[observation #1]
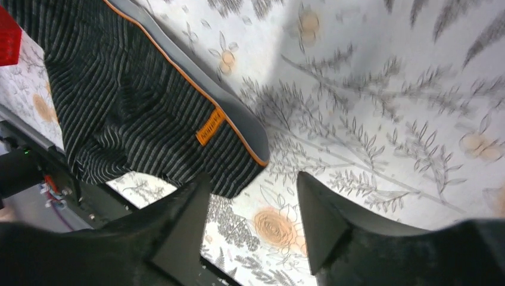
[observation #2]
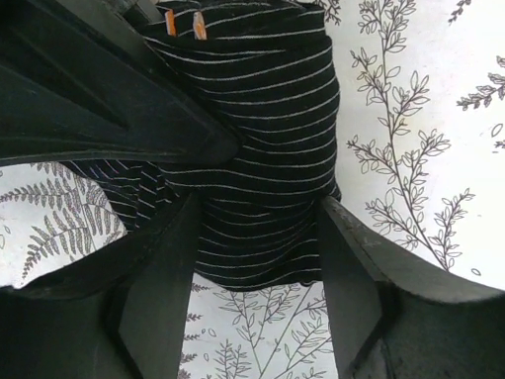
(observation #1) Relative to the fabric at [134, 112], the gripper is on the right.
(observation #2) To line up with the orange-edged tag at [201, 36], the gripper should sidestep left.
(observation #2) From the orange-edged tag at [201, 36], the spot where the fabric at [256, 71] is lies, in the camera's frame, 1.6 centimetres to the right, 1.0 centimetres down and 0.2 centimetres back.
